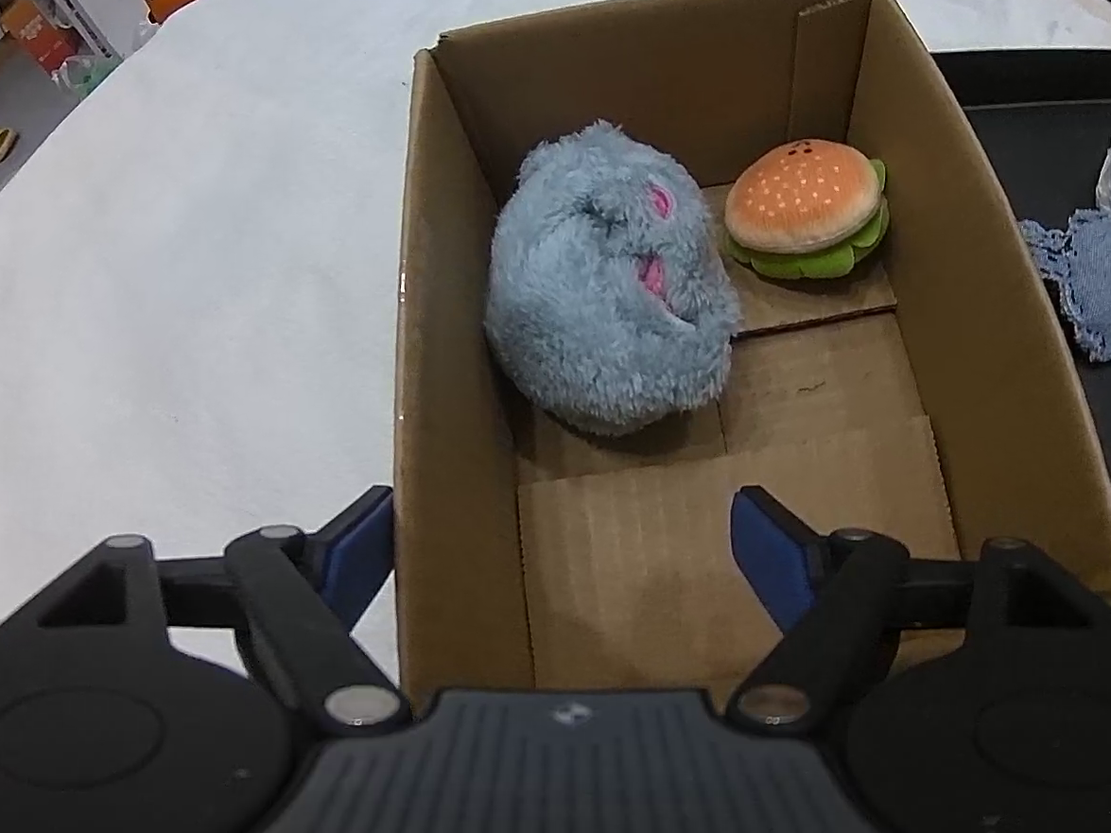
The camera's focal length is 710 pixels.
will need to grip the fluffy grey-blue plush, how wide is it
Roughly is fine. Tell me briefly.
Just about 7 centimetres.
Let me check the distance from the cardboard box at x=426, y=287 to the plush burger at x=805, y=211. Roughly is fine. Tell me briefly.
12 centimetres
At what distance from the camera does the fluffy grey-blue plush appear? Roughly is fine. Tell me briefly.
Approximately 19 centimetres.
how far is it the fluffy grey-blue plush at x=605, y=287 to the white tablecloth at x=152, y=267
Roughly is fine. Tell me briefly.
Roughly 30 centimetres.
